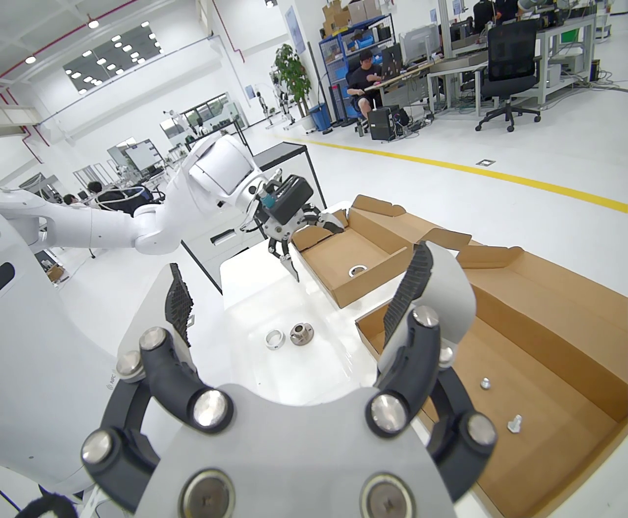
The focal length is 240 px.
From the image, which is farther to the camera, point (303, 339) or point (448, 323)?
point (303, 339)

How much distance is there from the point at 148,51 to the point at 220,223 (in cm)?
662.0

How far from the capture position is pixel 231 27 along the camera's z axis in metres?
5.055

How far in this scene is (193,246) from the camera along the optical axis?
1.126 m

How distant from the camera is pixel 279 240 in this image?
0.409m

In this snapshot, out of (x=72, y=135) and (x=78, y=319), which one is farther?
(x=72, y=135)

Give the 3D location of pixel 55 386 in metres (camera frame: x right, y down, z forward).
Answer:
(-0.359, 0.197, 0.319)

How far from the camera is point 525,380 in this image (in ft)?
1.064

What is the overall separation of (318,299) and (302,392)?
225 millimetres

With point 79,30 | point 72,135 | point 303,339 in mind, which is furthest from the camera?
point 72,135

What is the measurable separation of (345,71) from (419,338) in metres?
5.776

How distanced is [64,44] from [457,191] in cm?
756.5

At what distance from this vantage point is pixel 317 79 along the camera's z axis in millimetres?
4702

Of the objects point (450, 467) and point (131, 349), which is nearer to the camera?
point (450, 467)

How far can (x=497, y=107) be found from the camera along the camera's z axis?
9.569 feet

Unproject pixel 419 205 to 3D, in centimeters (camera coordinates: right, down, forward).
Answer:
(102.7, -40.5, 203.0)

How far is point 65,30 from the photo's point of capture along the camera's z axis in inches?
158.69

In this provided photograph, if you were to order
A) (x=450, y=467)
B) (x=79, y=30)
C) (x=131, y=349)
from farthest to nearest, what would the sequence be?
(x=79, y=30), (x=131, y=349), (x=450, y=467)

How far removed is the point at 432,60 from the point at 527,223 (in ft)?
11.609

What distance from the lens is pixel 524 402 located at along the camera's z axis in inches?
12.01

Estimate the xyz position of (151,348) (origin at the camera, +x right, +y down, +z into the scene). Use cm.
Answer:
(-4.7, 3.1, 7.4)

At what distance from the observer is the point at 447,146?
2.690 meters

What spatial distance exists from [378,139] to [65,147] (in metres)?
6.912
